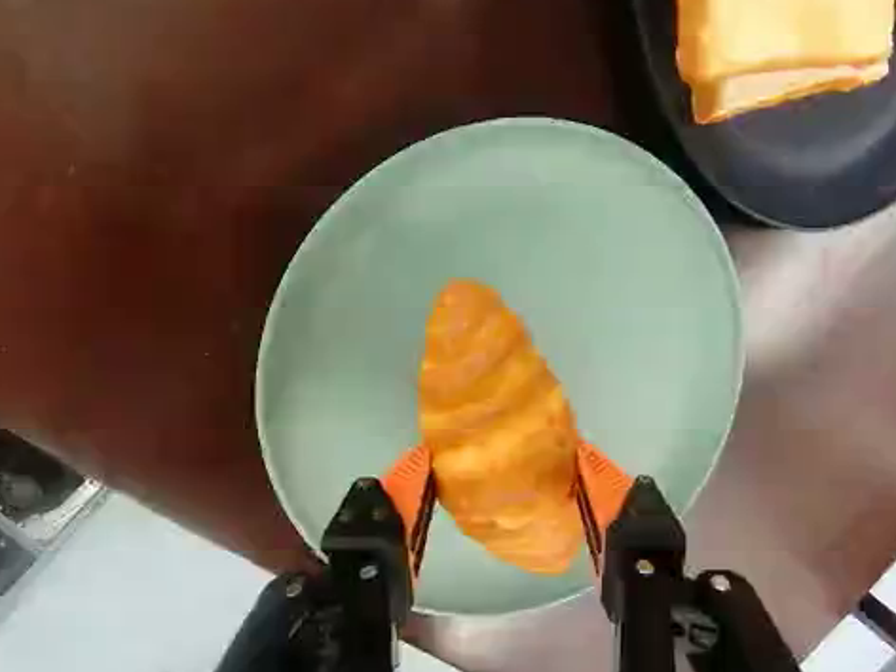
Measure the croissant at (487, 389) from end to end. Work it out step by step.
Actual size ≈ 12.7 cm
Endpoints: (459, 282), (536, 572)
Size in pixels = √((536 − 459)² + (572 − 282)²) = 300 px
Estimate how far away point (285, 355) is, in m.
0.190
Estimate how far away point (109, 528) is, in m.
0.885
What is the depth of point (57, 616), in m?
0.905
